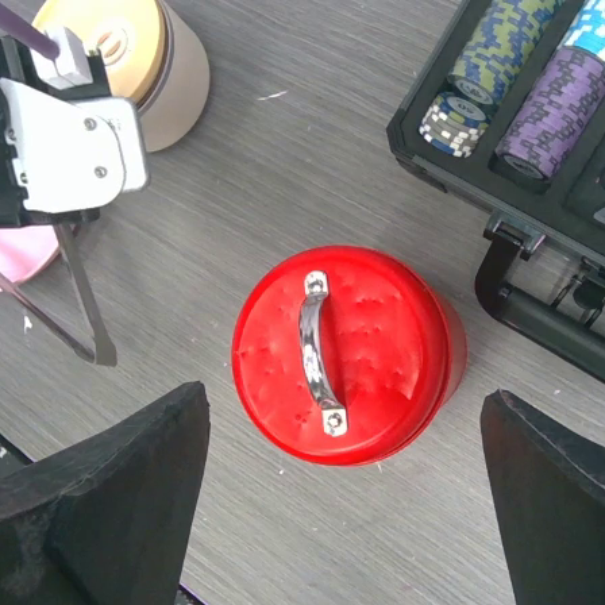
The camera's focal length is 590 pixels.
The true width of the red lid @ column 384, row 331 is 11 centimetres.
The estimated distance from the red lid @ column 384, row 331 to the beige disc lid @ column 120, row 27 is 31 centimetres.
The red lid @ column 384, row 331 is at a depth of 27 centimetres.
